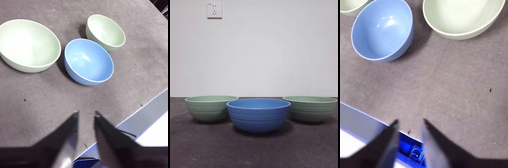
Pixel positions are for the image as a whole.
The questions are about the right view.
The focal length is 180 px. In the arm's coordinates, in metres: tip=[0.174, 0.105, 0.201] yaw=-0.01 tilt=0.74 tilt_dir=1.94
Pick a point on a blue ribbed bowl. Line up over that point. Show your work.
Blue ribbed bowl: at (382, 28)
Where the gripper would land: (446, 137)
Gap right in the image ≈ -0.131 m
Gap up in the image ≈ 0.240 m
Image right, in the arm's axes = (cos(yaw), sin(yaw)) = (cos(-0.01), sin(-0.01)) = (1.000, -0.010)
Image up, in the arm's axes = (-sin(yaw), cos(yaw)) = (0.010, 1.000)
Move = gap right * image right + gap up * image up = -0.131 * (1.000, -0.010) + 0.240 * (0.010, 1.000) = (-0.129, 0.241) m
Goal = tip + move = (0.174, 0.105) + (-0.129, 0.241) = (0.045, 0.346) m
Length of the move = sqrt((-0.129)^2 + 0.241^2) = 0.273 m
Lined up before moving (within 0.02 m)? 0.273 >= 0.02, so no
